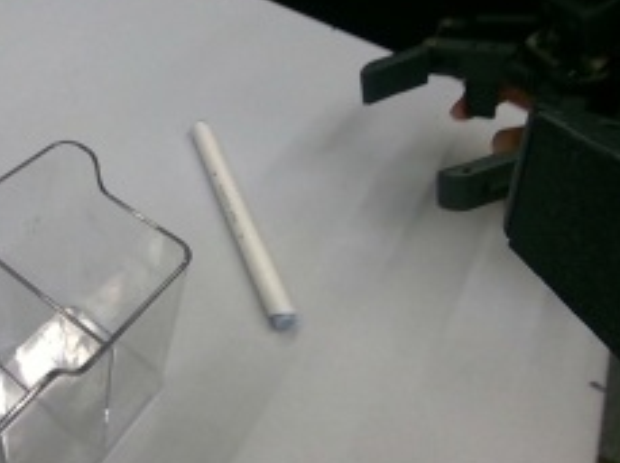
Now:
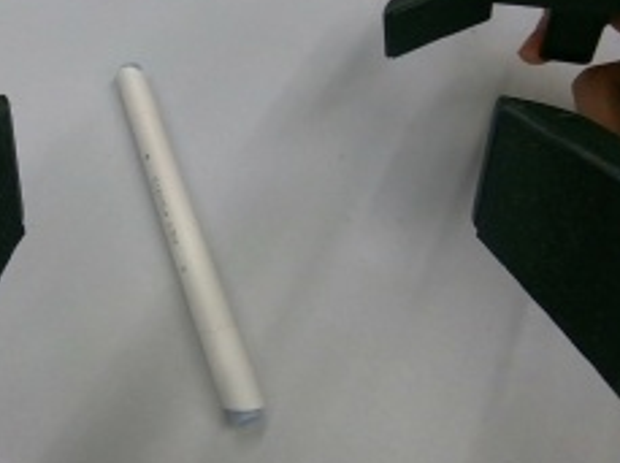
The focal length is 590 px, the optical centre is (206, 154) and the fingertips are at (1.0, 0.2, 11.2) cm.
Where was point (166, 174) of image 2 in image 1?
[228, 183]
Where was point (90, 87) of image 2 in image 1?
[171, 136]
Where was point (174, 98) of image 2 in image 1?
[228, 144]
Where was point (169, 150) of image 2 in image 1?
[228, 171]
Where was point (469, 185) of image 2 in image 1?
[428, 203]
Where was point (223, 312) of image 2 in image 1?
[267, 260]
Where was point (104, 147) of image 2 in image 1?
[183, 171]
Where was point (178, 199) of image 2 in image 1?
[236, 197]
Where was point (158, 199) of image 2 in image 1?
[222, 197]
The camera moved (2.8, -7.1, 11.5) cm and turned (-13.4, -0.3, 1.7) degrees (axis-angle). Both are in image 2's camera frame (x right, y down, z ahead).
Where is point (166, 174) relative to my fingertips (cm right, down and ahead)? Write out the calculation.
Same point in image 1: (228, 183)
Lens distortion: small
Corrected for the turn = (228, 183) rotated by (13.4, 0.3, -1.7) degrees = (230, 43)
Disparity in y = 43 − 174 = -131 px
Pixels from centre = 43 − 154 = -111 px
Depth = (focal length × move down − pixels from centre × move ahead) / disparity = (590 × (-7.1) − (-111) × 11.5) / (-131) = (-4189 − (-1276.5)) / (-131) = -2912.5 / (-131) = 22.2 cm
Right of the camera = (x − centre x) × depth / focal length = (166 − 206) × 22.2 / 590 = -1.5 cm
Down from the camera = (y − centre y) × depth / focal length = (174 − 154) × 22.2 / 590 = 0.8 cm
Offset = (right, down, depth) − fingertips = (-1.5, 0.8, 22.2) − (1.0, 0.2, 11.2) = (-2.5, 0.6, 11.0) cm
Between the fingers? no
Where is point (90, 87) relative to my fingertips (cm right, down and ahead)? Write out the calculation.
Same point in image 1: (171, 136)
Lens distortion: small
Corrected for the turn = (171, 136) rotated by (13.4, 0.3, -1.7) degrees = (170, -5)
Disparity in y = -5 − 87 = -92 px
Pixels from centre = -5 − 154 = -159 px
Depth = (focal length × move down − pixels from centre × move ahead) / disparity = (590 × (-7.1) − (-159) × 11.5) / (-92) = (-4189 − (-1828.5)) / (-92) = -2360.5 / (-92) = 25.7 cm
Right of the camera = (x − centre x) × depth / focal length = (90 − 206) × 25.7 / 590 = -5.1 cm
Down from the camera = (y − centre y) × depth / focal length = (87 − 154) × 25.7 / 590 = -2.9 cm
Offset = (right, down, depth) − fingertips = (-5.1, -2.9, 25.7) − (1.0, 0.2, 11.2) = (-6.1, -3.1, 14.5) cm
Between the fingers? no
